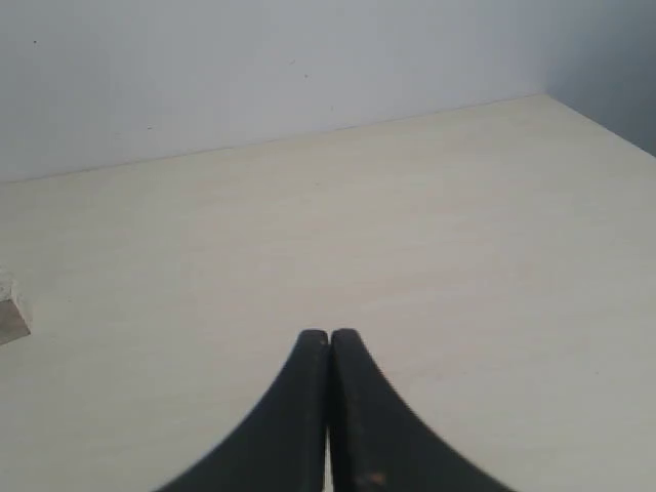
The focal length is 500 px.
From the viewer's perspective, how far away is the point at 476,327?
1.197ft

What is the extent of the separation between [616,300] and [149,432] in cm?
33.7

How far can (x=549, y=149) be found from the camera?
1.880 ft

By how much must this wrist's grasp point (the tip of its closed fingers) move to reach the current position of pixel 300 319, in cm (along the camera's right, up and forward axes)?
(-1.9, -4.0, 27.0)

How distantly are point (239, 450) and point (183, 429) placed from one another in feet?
0.92

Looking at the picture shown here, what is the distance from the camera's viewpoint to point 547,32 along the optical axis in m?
0.64

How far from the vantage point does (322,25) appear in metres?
0.59

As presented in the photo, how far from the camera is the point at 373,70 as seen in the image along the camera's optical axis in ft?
2.09

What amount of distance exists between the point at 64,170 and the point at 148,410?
44.0 centimetres

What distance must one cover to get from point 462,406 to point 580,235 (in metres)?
0.21

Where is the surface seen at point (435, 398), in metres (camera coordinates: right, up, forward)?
(0.068, -0.108, 0.320)

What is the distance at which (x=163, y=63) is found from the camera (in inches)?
23.57

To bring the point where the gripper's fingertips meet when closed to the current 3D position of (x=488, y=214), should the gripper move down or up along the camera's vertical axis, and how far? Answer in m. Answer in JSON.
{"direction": "up", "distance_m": 0.043}

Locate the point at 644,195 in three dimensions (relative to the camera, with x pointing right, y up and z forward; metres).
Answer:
(0.299, 0.030, 0.480)

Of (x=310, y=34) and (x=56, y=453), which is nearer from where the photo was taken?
(x=56, y=453)

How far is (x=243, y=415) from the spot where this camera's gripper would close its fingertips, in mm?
230

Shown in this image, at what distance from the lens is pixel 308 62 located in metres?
0.62

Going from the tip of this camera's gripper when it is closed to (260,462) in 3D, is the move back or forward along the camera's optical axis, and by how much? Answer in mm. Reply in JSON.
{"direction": "back", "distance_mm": 53}

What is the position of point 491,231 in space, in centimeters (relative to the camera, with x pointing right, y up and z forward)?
(14.9, -0.4, 45.8)

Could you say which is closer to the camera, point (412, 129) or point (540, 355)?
point (540, 355)

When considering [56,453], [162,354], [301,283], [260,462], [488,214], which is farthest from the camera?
[488,214]

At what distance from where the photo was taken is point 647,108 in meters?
0.73

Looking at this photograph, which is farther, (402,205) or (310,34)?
(310,34)

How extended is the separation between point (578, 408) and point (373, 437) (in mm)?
283

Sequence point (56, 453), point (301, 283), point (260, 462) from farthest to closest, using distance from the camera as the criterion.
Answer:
1. point (301, 283)
2. point (56, 453)
3. point (260, 462)

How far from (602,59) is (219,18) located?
19.50 inches

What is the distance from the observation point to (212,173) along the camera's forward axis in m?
0.61
